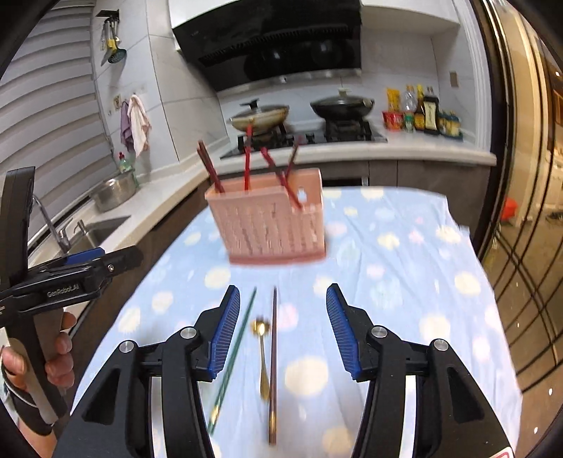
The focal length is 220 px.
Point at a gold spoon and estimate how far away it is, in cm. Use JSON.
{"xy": [260, 326], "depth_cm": 28.4}
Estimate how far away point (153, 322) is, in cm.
31.5
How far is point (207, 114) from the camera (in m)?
1.086
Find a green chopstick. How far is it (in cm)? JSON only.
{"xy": [220, 398], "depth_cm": 20.6}
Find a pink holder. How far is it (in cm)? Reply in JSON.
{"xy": [263, 228], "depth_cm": 34.9}
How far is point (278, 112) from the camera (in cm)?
92.2
